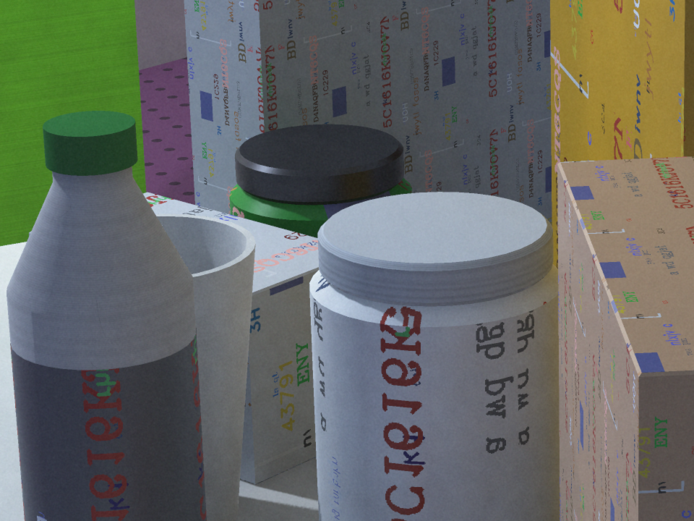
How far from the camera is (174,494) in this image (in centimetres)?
87.0

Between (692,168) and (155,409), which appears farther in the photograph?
(155,409)

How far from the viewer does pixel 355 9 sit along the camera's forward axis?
1.185m

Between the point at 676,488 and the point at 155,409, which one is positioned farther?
the point at 155,409

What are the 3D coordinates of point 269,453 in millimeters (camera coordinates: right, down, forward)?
(-30, 75, 1023)

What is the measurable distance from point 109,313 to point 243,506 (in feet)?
0.604

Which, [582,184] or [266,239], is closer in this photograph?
[582,184]

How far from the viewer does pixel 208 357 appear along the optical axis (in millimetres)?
946

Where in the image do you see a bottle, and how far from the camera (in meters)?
(104, 341), 0.842 meters

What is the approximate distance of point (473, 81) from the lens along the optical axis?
124.7 cm

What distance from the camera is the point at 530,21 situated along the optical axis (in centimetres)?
126.5

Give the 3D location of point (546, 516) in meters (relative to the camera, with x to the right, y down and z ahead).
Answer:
(0.068, 0.087, 0.892)

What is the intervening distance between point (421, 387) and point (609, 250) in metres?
0.160

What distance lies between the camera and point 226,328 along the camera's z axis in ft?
3.109

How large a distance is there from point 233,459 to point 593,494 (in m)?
0.267

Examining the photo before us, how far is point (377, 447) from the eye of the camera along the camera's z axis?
87.1cm

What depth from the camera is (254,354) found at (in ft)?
3.299

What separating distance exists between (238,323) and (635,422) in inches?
13.21
